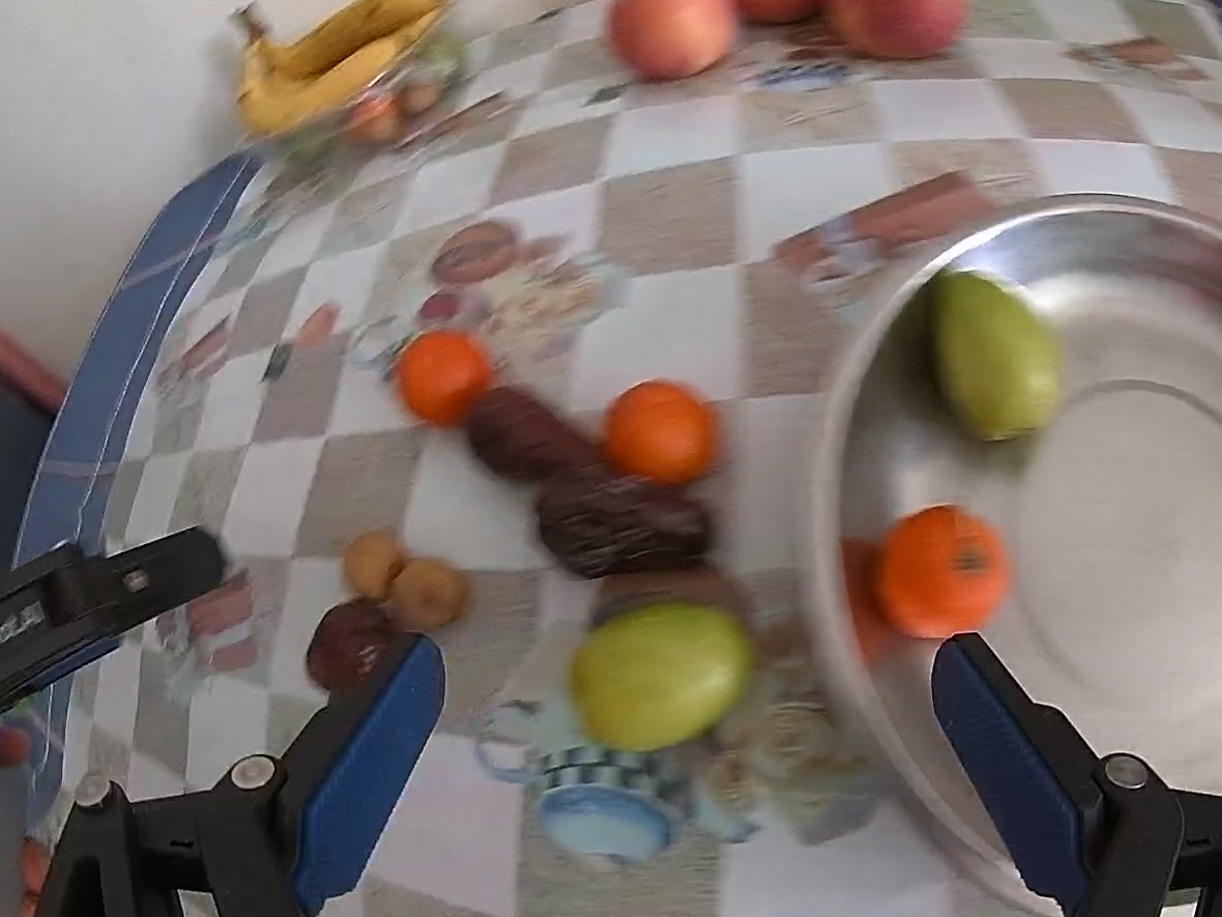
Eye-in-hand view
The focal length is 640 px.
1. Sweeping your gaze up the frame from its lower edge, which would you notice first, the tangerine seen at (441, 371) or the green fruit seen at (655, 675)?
The green fruit
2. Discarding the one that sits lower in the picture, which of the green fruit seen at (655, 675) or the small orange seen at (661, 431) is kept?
The small orange
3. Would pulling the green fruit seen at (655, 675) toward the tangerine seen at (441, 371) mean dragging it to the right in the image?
No
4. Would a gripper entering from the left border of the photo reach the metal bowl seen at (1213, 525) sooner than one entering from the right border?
No
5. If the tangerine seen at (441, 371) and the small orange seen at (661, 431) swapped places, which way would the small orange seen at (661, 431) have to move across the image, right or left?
Left
